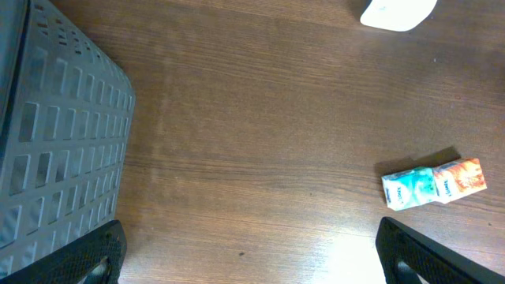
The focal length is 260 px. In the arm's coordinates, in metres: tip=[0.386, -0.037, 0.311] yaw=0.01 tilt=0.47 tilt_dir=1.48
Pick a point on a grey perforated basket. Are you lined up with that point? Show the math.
Grey perforated basket: at (69, 94)
Going straight down, the gripper lands at: (242, 165)
Offset right in the image ≈ -0.150 m
Offset up in the image ≈ 0.075 m
Image right, in the arm's axes = (cos(yaw), sin(yaw)) = (cos(0.01), sin(0.01)) = (1.000, 0.010)
Image up, in the arm's axes = (-sin(yaw), cos(yaw)) = (-0.010, 1.000)
Move = offset right × image right + offset up × image up = -0.150 × (1.000, 0.010) + 0.075 × (-0.010, 1.000) = (-0.151, 0.073) m
New position = tip + move = (0.386, -0.037) + (-0.151, 0.073) = (0.235, 0.036) m
Distance to move = √((-0.151)² + 0.073²) = 0.168 m
Lined up (within 0.02 m)? 0.168 ≥ 0.02, so no
